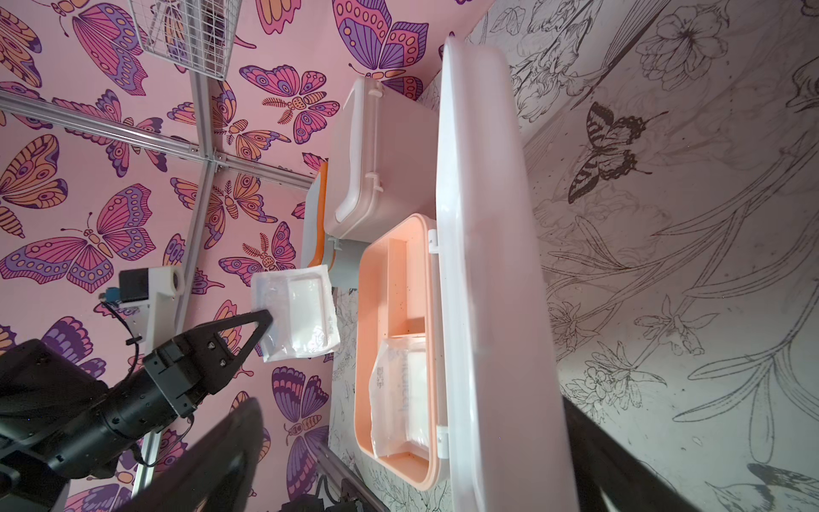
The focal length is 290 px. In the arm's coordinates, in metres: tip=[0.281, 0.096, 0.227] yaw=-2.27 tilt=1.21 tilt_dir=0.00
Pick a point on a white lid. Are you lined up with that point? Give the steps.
White lid: pixel (354, 178)
Going straight down, the gripper lands at: (682, 387)
Offset right in the picture ≈ -0.238 m
Offset up in the picture ≈ 0.233 m
Picture right, in the arm's axes = (cos(yaw), sin(yaw)) = (cos(-2.27), sin(-2.27)) = (-0.644, -0.765)
Picture up, in the arm's axes = (-sin(yaw), cos(yaw)) = (0.765, -0.644)
Move = offset right × picture right + offset up × picture up = -0.238 × (-0.644, -0.765) + 0.233 × (0.765, -0.644) = (0.332, 0.032) m
New position = tip + move = (0.281, 0.096) + (0.332, 0.032) = (0.613, 0.128) m
Distance to move = √(0.332² + 0.032²) = 0.334 m
Lined up (within 0.02 m)? 0.334 ≥ 0.02, so no
